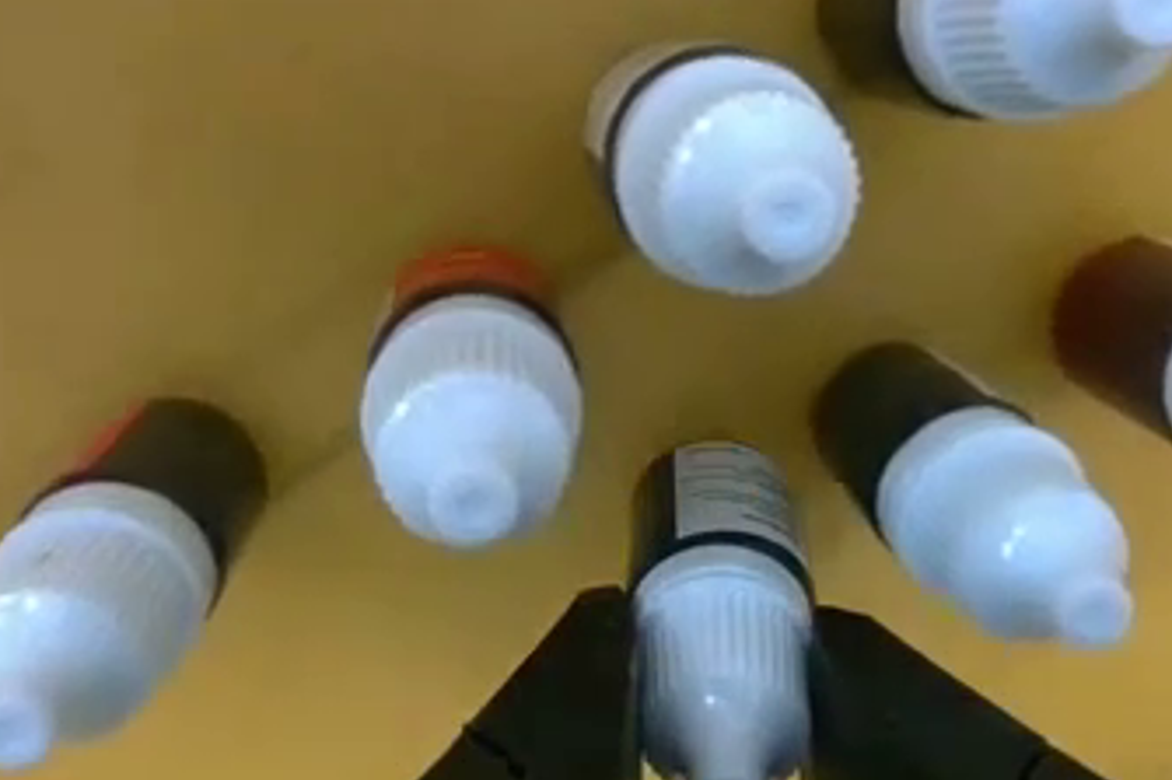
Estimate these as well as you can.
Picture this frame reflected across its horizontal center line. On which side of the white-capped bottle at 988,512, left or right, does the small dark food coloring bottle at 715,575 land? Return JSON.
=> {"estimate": "left"}
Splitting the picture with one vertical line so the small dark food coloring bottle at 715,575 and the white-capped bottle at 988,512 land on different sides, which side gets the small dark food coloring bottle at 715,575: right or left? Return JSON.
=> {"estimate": "left"}
